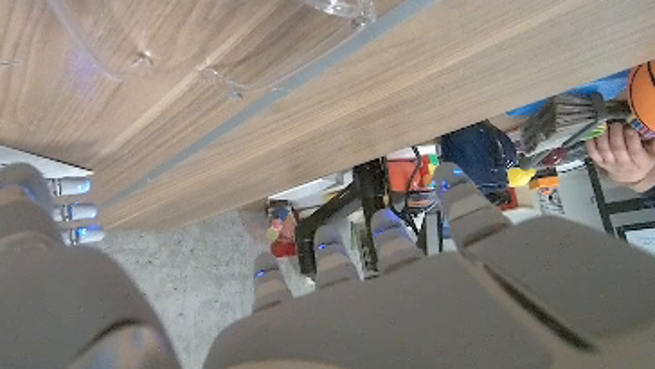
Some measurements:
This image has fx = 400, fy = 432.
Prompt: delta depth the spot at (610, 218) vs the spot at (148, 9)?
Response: 156.2 centimetres

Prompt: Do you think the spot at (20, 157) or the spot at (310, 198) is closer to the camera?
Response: the spot at (20, 157)

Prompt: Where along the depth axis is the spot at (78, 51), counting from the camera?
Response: 23.1 centimetres

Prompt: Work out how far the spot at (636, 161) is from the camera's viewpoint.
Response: 81.2 centimetres

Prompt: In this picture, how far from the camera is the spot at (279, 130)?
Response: 42.5 centimetres

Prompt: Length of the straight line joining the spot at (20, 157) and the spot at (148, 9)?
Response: 28.0 centimetres

